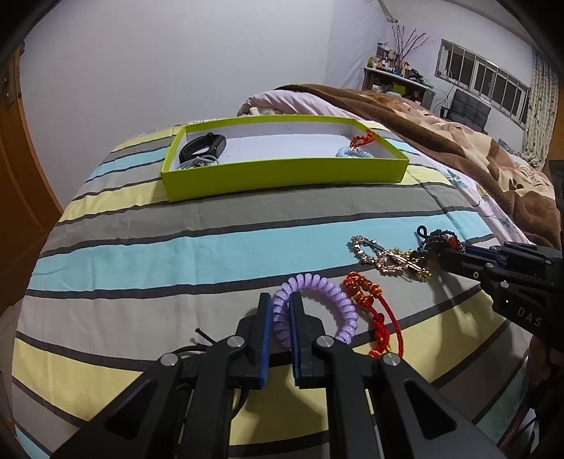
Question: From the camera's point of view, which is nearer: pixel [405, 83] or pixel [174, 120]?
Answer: pixel [174, 120]

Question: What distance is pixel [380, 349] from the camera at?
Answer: 10.8 cm

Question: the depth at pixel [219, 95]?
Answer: 103.8 cm

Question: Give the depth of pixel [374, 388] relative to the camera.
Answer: 6.1 cm

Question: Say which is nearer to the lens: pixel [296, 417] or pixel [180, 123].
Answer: pixel [296, 417]

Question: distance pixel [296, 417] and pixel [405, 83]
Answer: 265.4 cm

